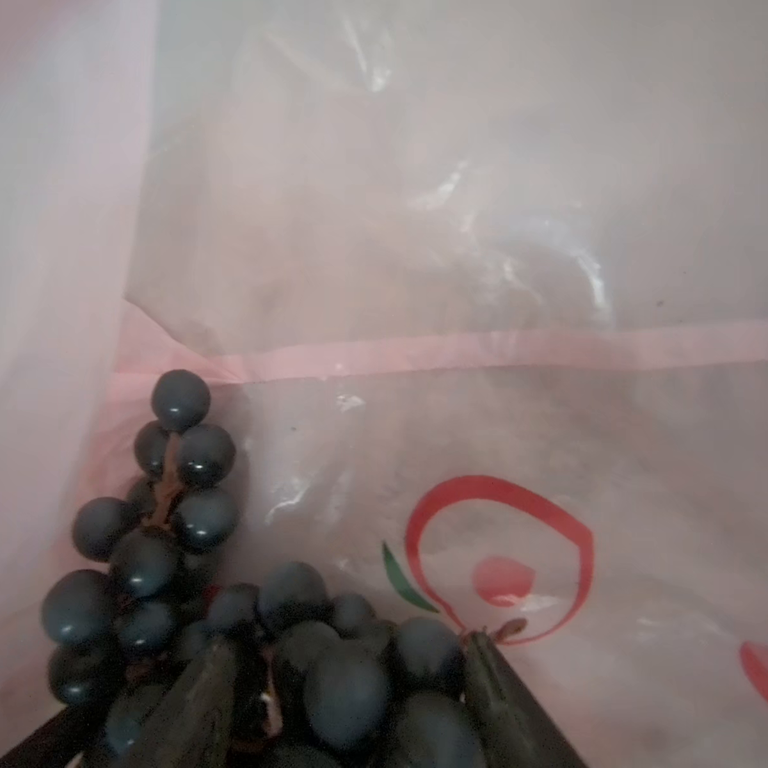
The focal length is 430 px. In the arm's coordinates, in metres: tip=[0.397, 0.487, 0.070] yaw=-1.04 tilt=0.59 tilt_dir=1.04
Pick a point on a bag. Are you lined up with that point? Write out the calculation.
Bag: pixel (415, 199)
Going straight down, the gripper lands at: (385, 584)
Offset right in the picture ≈ 0.012 m
Offset up in the picture ≈ 0.115 m
Picture right, in the arm's axes = (cos(yaw), sin(yaw)) = (cos(-1.04), sin(-1.04)) = (0.506, -0.862)
Picture up, in the arm's axes = (-sin(yaw), cos(yaw)) = (0.862, 0.506)
Move = offset right × picture right + offset up × picture up = 0.012 × (0.506, -0.862) + 0.115 × (0.862, 0.506) = (0.105, 0.048) m
Target = tip + move = (0.397, 0.487) + (0.105, 0.048) = (0.502, 0.535) m
Distance to move = √(0.105² + 0.048²) = 0.115 m
Lined up (within 0.02 m)? 0.115 ≥ 0.02, so no
